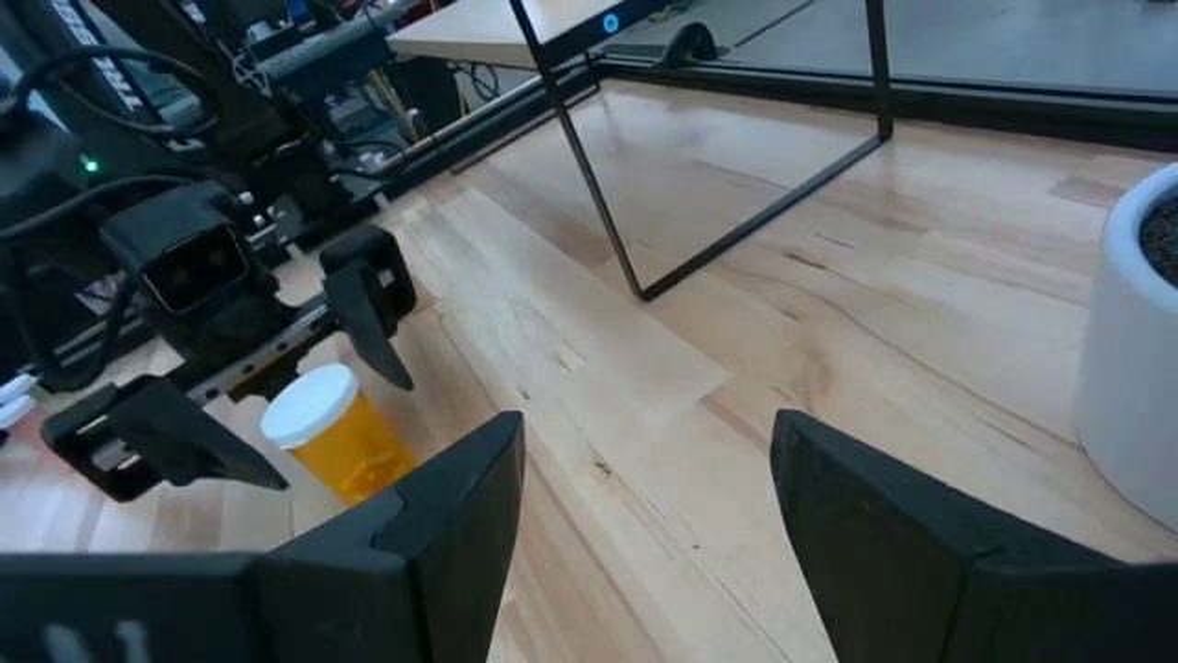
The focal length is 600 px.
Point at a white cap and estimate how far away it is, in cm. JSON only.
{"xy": [317, 396], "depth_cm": 26.5}
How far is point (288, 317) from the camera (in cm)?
32.8
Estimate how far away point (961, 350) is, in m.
0.239
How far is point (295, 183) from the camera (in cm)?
62.8
